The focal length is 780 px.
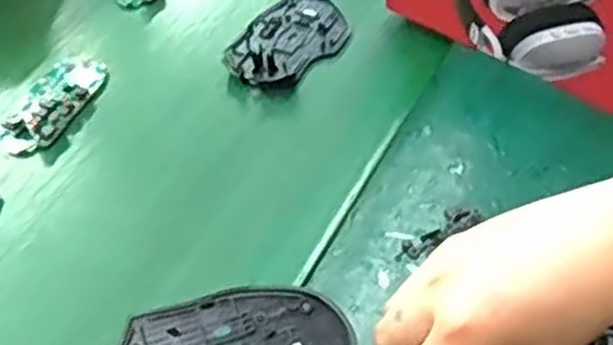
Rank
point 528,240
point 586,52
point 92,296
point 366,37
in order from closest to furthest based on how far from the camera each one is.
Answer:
point 528,240 < point 92,296 < point 586,52 < point 366,37

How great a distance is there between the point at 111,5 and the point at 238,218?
256 millimetres

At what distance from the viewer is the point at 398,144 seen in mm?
522

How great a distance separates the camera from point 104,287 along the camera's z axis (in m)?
0.47

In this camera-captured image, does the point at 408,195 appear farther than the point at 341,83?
No

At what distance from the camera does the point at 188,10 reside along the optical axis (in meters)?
0.63

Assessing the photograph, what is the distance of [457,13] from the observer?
0.57 metres

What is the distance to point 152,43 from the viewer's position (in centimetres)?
60.4

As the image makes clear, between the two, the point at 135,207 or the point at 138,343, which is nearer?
the point at 138,343

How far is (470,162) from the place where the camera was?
19.86 inches

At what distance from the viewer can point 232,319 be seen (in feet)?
1.14

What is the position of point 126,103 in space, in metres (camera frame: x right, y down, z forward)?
(-0.131, -0.050, 0.567)

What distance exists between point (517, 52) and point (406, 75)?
0.256ft

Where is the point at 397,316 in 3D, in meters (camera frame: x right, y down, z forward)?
(0.041, 0.065, 0.352)

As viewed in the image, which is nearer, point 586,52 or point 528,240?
point 528,240

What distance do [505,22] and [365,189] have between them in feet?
0.53

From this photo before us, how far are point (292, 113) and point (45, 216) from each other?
18.1cm

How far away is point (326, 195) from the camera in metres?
0.50

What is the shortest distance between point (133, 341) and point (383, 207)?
196 mm

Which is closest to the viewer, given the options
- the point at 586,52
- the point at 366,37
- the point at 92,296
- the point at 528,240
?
the point at 528,240

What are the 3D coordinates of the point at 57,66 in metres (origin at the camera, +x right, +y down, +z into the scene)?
(-0.190, -0.081, 0.594)

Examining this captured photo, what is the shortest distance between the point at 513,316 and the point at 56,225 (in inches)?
11.76

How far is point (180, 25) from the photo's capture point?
61.8cm
